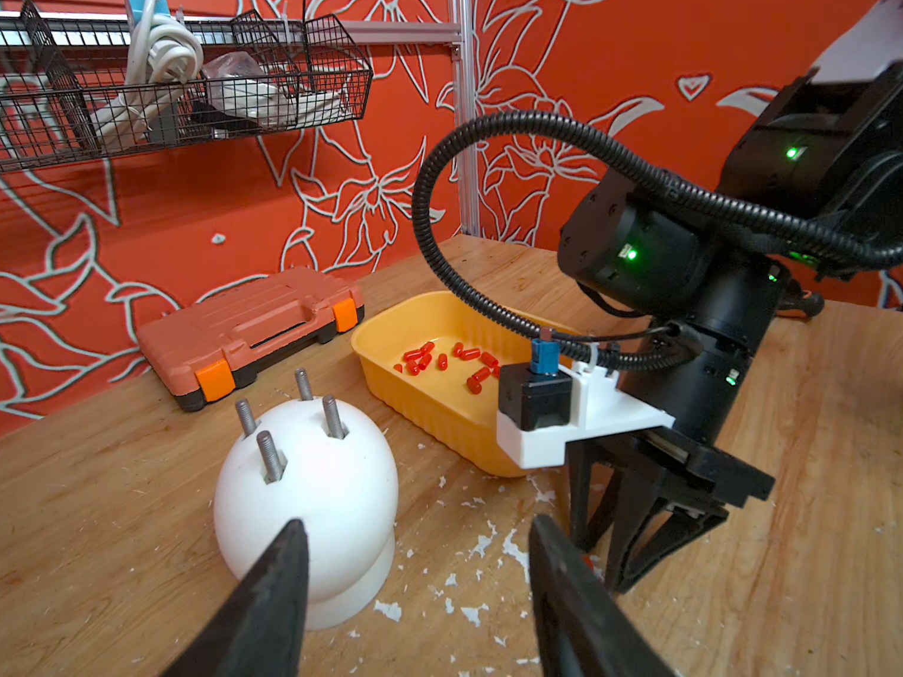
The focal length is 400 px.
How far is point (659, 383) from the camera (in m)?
0.202
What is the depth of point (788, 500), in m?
0.290
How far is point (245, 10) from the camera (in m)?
0.565
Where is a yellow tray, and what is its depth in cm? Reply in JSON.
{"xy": [431, 396], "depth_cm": 33.5}
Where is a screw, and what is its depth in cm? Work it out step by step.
Location: (265, 443)
Endpoints: (264, 430), (276, 480)
Apparent size = √((276 - 264)² + (480 - 430)²) = 51 px
Actual size ≈ 2.8 cm
Distance = focal length × actual size / apparent size = 400 × 2.8 / 51 = 22.0 cm
